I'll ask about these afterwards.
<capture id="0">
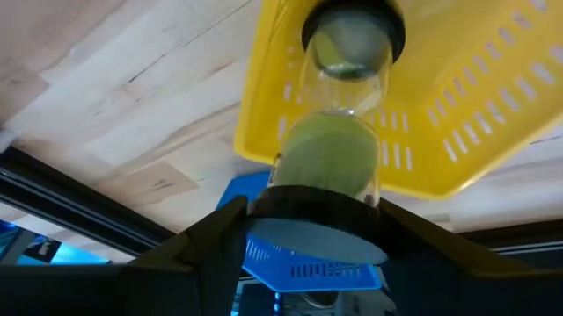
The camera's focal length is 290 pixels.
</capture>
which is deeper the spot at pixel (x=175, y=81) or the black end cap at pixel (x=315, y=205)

I think the spot at pixel (x=175, y=81).

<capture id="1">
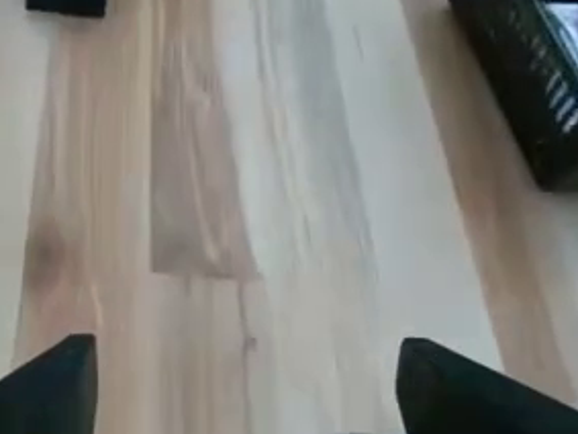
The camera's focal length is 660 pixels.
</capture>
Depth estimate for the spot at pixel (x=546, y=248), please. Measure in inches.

Roughly 11.7 inches.

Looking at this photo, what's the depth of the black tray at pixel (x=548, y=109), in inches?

It's roughly 11.8 inches from the lens.

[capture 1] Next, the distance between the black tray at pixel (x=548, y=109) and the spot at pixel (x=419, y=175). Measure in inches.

Looks like 2.3 inches.

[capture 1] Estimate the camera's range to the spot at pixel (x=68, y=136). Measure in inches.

The depth is 9.9 inches.

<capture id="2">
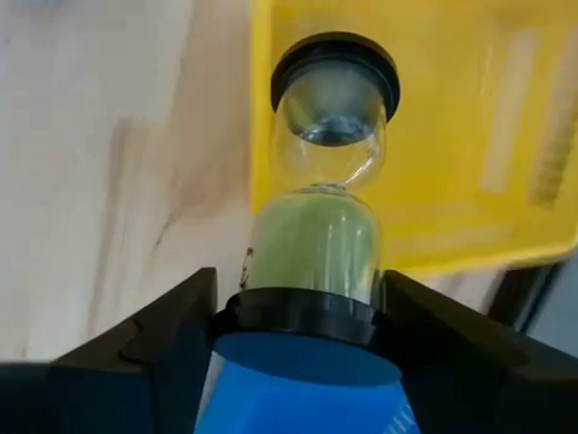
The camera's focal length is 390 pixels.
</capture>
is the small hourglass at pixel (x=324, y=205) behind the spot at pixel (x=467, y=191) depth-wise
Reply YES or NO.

NO

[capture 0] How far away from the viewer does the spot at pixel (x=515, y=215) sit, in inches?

Maybe 10.4 inches.

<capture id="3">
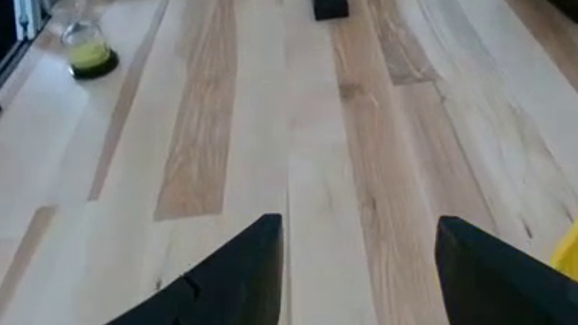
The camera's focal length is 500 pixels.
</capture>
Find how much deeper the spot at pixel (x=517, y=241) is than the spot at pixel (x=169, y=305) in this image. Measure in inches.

Around 8.2 inches, I think.

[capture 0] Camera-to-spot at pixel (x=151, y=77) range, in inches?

Estimated at 6.8 inches.

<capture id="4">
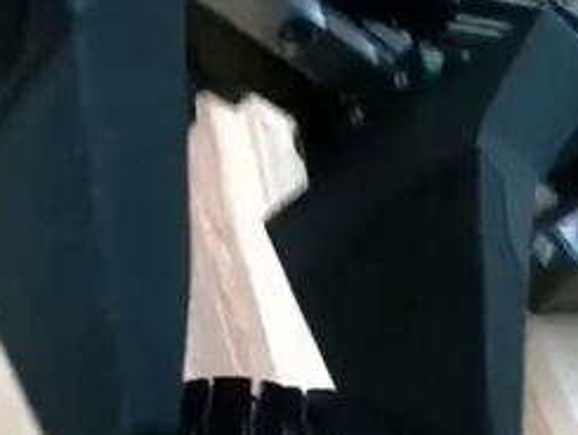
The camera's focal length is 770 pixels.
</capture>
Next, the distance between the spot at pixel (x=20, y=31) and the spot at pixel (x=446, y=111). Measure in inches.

It's about 2.4 inches.

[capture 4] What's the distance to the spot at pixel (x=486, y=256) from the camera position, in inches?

It's 3.8 inches away.

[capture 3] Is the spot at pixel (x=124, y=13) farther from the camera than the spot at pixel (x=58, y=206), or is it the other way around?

It's the spot at pixel (x=124, y=13).

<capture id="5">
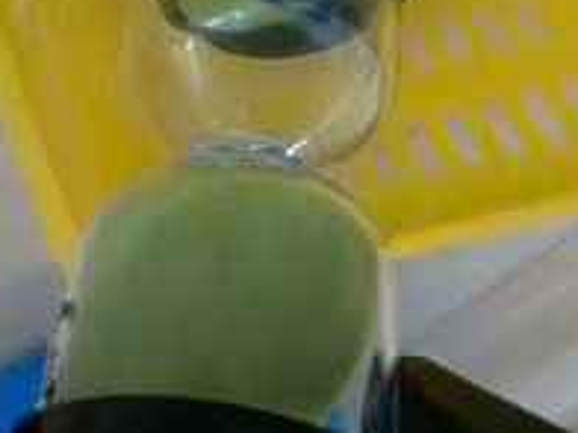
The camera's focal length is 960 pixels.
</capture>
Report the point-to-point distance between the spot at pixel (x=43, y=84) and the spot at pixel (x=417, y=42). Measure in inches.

3.1 inches or so.

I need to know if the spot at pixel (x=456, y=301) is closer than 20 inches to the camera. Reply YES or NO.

YES

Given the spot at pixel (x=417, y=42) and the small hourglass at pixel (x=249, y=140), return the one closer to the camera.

The small hourglass at pixel (x=249, y=140) is nearer the lens.

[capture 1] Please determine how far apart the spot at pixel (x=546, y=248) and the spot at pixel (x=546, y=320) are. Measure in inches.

It's about 1.4 inches.

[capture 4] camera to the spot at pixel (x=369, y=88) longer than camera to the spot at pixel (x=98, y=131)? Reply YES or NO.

YES

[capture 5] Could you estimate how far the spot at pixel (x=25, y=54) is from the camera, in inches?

I'd say 5.1 inches.

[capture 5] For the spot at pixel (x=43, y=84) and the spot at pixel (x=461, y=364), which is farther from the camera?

The spot at pixel (x=461, y=364) lies farther out.

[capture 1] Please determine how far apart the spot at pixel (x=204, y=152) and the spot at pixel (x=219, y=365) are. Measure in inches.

About 3.6 inches apart.

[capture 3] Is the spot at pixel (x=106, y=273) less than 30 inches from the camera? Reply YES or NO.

YES

